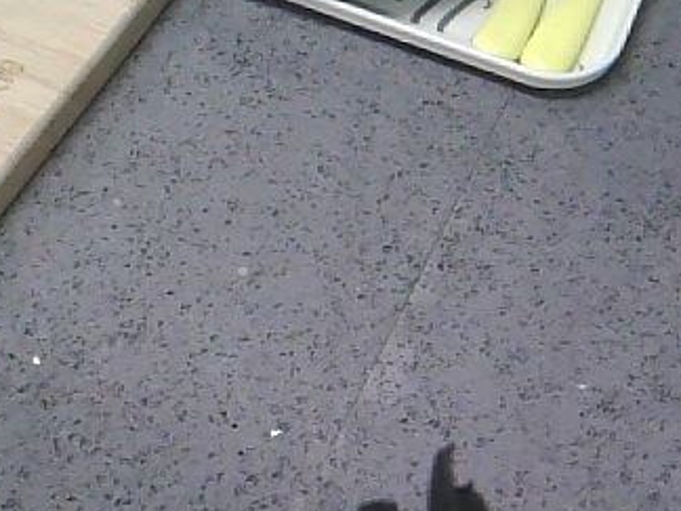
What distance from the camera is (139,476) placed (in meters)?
0.348

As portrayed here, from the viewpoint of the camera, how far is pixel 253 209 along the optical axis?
16.11 inches

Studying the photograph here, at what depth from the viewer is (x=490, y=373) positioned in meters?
0.372

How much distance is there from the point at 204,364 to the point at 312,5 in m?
0.174

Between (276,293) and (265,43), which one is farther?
(265,43)

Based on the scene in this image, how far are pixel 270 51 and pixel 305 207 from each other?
0.277ft

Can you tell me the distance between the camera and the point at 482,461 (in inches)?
13.89

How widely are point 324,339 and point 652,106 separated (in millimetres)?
183

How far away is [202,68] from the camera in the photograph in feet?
1.473

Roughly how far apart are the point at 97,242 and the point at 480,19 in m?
0.195

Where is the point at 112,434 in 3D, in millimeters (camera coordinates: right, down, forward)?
(-77, 61, 357)

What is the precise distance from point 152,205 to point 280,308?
6.9cm

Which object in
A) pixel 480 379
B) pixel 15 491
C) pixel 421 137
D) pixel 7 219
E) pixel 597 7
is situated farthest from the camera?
pixel 597 7

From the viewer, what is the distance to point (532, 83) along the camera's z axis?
0.437 metres

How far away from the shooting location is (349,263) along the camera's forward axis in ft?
1.301

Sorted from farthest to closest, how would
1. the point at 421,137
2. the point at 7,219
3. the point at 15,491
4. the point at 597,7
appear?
the point at 597,7
the point at 421,137
the point at 7,219
the point at 15,491

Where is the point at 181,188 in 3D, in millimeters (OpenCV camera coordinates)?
(-62, -26, 414)

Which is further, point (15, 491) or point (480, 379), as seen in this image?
point (480, 379)

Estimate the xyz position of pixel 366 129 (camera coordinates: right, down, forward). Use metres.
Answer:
(0.011, -0.052, 0.433)

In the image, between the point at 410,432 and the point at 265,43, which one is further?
the point at 265,43

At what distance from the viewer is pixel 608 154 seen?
0.430 meters

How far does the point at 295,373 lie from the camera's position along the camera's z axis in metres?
0.370

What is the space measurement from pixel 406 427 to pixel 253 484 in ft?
0.184
